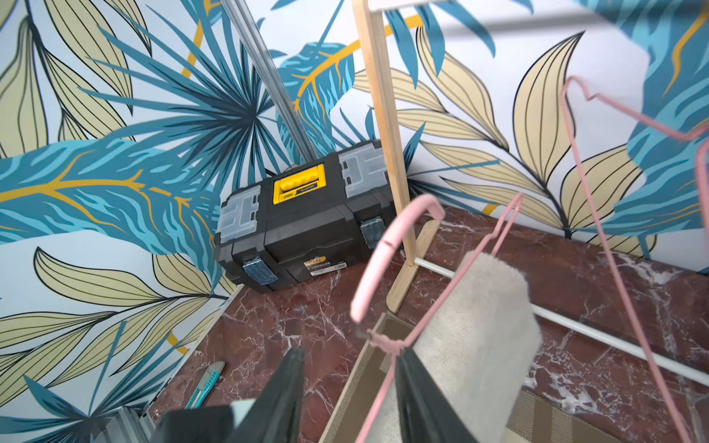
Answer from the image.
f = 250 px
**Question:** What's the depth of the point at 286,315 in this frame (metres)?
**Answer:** 0.57 metres

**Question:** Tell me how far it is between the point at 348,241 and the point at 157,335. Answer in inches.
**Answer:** 20 inches

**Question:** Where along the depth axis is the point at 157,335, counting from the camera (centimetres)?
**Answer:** 58 centimetres

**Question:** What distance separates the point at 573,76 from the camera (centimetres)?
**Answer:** 33 centimetres

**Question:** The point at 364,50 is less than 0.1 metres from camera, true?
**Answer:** no

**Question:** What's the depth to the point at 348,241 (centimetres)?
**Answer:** 50 centimetres

